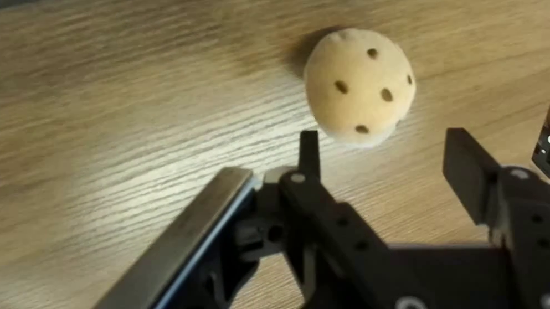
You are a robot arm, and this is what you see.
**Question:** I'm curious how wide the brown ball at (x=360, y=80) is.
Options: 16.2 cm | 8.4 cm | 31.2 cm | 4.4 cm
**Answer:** 4.4 cm

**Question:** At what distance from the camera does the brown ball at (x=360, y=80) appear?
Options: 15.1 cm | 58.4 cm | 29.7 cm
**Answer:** 15.1 cm

